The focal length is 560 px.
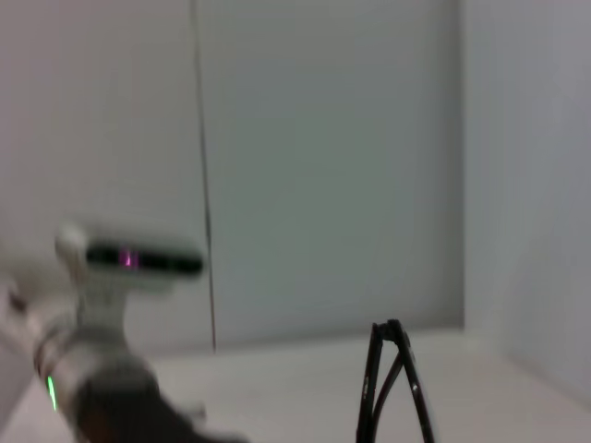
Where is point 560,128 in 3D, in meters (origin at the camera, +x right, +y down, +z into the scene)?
(0.277, -0.101, 0.604)

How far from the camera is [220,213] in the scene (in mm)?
736

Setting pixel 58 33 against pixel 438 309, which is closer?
pixel 58 33

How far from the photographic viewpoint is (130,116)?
680 millimetres

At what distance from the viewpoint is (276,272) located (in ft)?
2.543

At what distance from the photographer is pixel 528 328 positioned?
27.14 inches

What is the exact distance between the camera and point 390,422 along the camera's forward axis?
59.6 centimetres

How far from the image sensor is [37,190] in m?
0.677

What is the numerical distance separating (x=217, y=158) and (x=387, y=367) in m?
0.350

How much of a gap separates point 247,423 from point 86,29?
0.472 metres

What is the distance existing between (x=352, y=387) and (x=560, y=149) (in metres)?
0.360

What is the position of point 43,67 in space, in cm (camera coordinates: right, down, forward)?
(-29.1, -17.5, 63.7)

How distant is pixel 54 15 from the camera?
0.628m

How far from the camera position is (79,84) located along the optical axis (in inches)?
25.73

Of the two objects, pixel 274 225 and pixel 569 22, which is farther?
pixel 274 225

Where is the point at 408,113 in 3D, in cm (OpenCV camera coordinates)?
(14.8, -15.1, 77.7)

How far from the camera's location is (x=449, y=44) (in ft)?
2.533

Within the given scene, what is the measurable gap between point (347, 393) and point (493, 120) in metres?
0.389

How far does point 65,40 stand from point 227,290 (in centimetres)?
36.3

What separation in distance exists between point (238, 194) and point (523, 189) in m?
0.354
